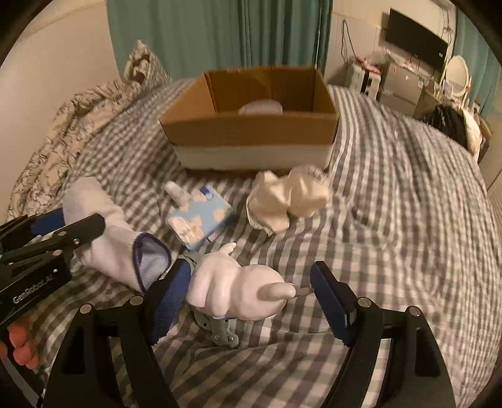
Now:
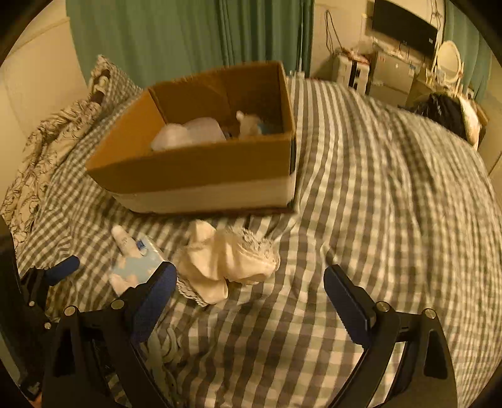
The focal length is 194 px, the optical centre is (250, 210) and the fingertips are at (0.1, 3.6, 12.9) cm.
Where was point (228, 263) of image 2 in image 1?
[301, 189]
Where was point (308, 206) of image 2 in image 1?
[336, 175]
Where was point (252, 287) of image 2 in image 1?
[305, 221]
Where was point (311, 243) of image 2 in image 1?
[341, 199]
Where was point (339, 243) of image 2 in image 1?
[360, 202]
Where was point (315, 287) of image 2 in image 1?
[347, 227]
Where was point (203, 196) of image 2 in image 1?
[261, 155]
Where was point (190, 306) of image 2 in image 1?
[251, 241]
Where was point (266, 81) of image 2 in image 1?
[304, 81]
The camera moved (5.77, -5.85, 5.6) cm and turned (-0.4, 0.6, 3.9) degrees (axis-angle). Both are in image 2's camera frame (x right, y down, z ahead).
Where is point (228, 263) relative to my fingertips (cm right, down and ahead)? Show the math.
In image 1: (301, 189)
Lens distortion: small
Corrected for the turn = (301, 189) rotated by (0.4, -0.6, -3.9) degrees = (297, 184)
Disparity in y = 184 - 263 = -79 px
Pixels from centre = 184 - 210 = -26 px
Depth = (focal length × move down - pixels from centre × move ahead) / disparity = (194 × (-5.85) - (-26) × 5.6) / (-79) = (-1134.9 - (-145.6)) / (-79) = -989.3 / (-79) = 12.5 cm
Right of the camera = (x - centre x) × depth / focal length = (228 - 250) × 12.5 / 194 = -1.4 cm
Down from the camera = (y - centre y) × depth / focal length = (263 - 210) × 12.5 / 194 = 3.4 cm
Offset = (right, down, depth) - fingertips = (-1.4, 3.4, 12.5) - (0.1, 3.6, 12.9) = (-1.5, -0.2, -0.4) cm
Between the fingers? yes
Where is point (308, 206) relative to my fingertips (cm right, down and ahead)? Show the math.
In image 1: (336, 175)
Lens distortion: too large to triangulate
Estimated depth ≈ 21.3 cm
Right of the camera = (x - centre x) × depth / focal length = (308 - 250) × 21.3 / 194 = 6.4 cm
Down from the camera = (y - centre y) × depth / focal length = (206 - 210) × 21.3 / 194 = -0.4 cm
Offset = (right, down, depth) - fingertips = (6.4, -0.4, 21.3) - (0.1, 3.6, 12.9) = (6.3, -4.0, 8.4) cm
Between the fingers? no
